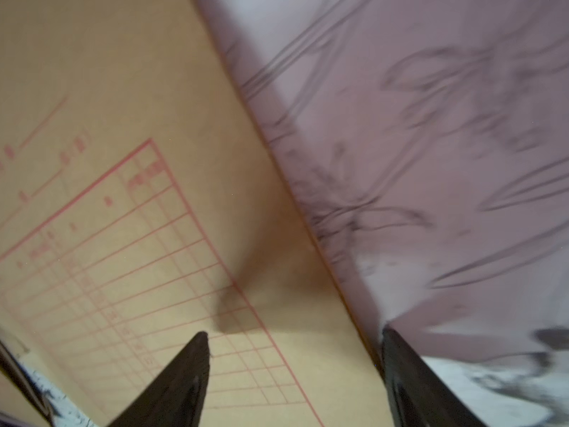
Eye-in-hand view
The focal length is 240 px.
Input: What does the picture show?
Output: It shows a close-up of two dark gripper fingertips at a tan item with a red printed table, resting on a pale patterned surface.
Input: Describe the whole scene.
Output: A flat tan item printed with a red ruled table lies at an angle on the left, beside a pale pinkish surface with dark, sketchy plant-like line patterns. Two dark gripper fingertips reach in from the bottom edge, one over the tan item and one near its edge. The view is close up and rather blurry.
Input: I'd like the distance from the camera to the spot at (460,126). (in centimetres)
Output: 6.1 cm
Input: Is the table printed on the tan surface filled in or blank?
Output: The visible rows of the table look blank.
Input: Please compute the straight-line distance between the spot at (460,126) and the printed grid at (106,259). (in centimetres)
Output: 14.2 cm
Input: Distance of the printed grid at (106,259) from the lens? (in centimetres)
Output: 11.2 cm
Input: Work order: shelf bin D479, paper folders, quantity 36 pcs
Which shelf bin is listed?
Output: The listed shelf bin is D479.
